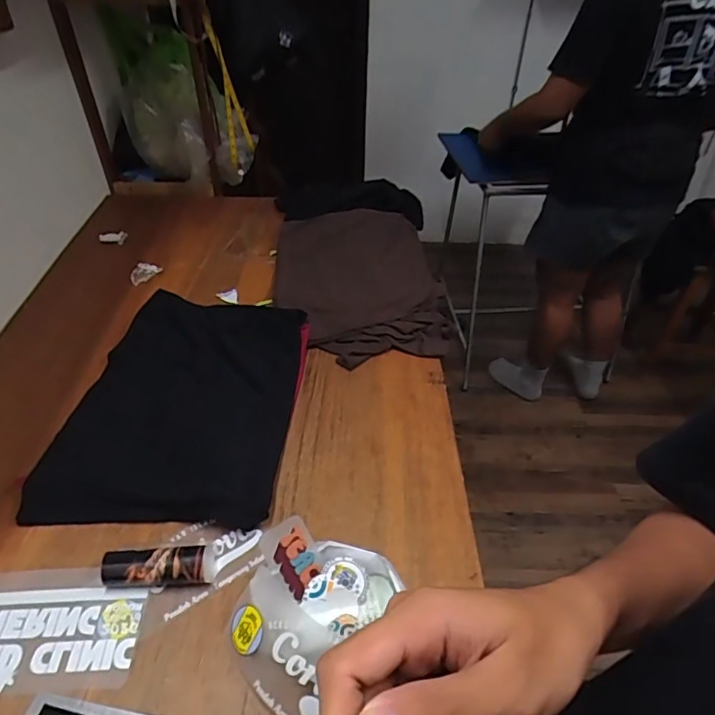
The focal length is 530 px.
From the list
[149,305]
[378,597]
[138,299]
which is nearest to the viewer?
[378,597]

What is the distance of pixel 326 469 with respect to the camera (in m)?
0.849

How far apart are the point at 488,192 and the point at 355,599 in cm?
148.0

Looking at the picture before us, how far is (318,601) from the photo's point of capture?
2.209 feet

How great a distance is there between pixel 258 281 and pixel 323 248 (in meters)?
0.190

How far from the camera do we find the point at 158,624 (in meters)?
0.669

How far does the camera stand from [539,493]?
1767mm

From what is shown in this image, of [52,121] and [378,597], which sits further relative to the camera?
[52,121]

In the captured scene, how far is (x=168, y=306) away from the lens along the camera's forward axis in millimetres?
1040

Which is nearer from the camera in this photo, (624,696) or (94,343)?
(624,696)

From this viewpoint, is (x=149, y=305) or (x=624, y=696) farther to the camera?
(x=149, y=305)

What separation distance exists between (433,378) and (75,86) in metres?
1.199

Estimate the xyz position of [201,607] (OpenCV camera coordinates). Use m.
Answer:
(-0.203, 0.325, 0.688)

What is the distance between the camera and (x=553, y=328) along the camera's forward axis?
1998mm

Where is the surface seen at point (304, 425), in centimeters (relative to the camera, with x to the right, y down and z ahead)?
(-9.2, 11.7, 91.7)

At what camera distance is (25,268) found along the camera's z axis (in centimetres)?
157.8

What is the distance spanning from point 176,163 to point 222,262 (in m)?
0.428

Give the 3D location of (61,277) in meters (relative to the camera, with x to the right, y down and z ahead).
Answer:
(-0.688, -0.187, 1.230)

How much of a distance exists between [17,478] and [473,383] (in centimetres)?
169.3

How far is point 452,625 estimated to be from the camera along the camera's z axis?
0.675ft

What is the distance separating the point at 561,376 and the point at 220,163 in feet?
4.912

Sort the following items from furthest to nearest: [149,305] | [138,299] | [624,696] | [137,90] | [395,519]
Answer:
[137,90]
[138,299]
[149,305]
[395,519]
[624,696]

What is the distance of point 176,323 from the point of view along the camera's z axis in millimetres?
1010
